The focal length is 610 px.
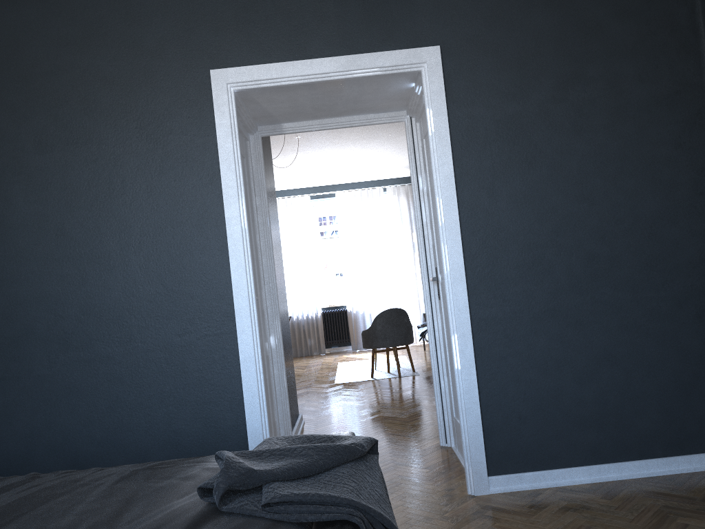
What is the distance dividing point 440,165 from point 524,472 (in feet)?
5.27

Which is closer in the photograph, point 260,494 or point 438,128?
point 260,494

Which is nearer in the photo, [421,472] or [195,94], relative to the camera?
[195,94]

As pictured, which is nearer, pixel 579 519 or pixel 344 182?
pixel 579 519

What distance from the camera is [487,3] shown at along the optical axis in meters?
3.14

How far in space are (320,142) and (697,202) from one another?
5.41m

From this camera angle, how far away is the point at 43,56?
3.13 meters

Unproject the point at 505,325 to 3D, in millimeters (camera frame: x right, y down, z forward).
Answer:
(778, 260, 3102)

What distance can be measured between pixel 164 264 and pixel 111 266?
27 centimetres

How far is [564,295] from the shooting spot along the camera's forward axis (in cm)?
310

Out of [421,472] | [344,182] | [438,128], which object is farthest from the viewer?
[344,182]

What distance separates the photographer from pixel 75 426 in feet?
10.1

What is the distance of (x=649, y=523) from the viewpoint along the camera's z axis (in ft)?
8.28

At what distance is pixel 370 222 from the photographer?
1057 centimetres

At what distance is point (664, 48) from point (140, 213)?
111 inches

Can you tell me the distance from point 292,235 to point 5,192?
24.7 ft

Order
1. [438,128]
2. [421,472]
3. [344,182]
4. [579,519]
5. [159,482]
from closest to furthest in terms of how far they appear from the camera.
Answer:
[159,482], [579,519], [438,128], [421,472], [344,182]

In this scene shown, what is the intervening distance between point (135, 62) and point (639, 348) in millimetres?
2957

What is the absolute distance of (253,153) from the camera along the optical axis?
4.03 metres

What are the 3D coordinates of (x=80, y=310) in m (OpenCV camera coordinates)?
(-1.38, 0.19, 3.10)

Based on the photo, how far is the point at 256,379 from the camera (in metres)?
3.06

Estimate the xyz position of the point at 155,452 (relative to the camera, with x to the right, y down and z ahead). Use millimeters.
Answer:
(-997, 899, 3086)

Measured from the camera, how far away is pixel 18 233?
10.2 feet
